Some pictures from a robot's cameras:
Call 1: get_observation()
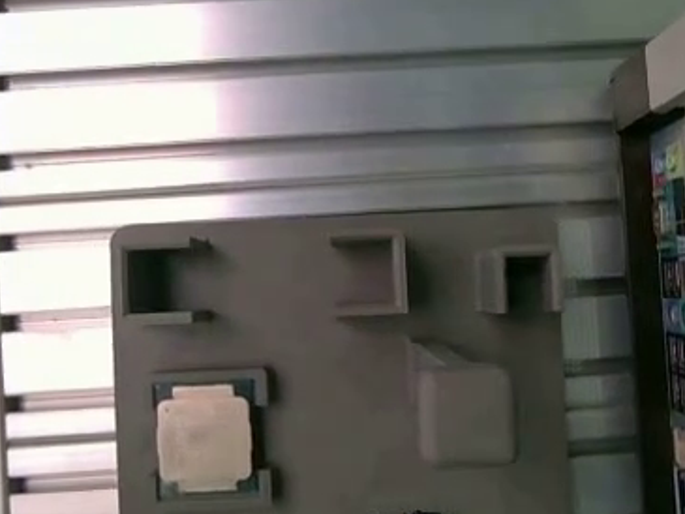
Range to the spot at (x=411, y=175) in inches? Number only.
14.6
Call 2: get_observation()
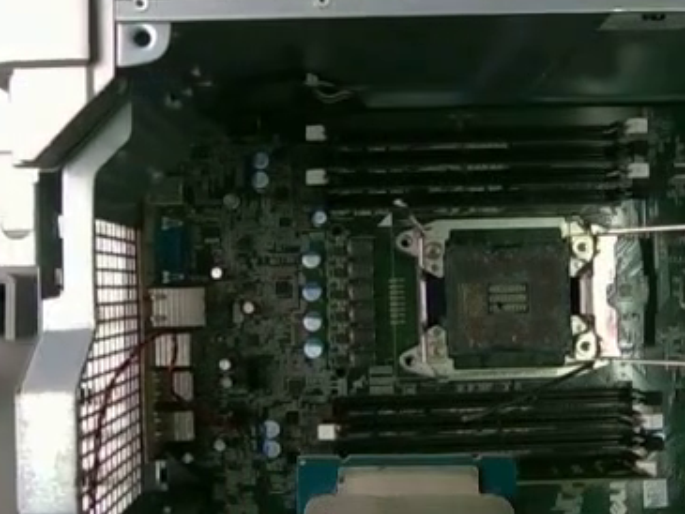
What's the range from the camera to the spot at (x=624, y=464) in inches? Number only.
13.3
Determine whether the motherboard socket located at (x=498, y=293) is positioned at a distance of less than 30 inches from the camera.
yes
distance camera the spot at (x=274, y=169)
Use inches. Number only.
13.9
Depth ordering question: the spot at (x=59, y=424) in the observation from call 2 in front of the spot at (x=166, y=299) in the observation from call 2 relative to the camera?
yes
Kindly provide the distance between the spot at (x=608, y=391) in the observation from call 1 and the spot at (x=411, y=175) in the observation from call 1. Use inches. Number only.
5.7
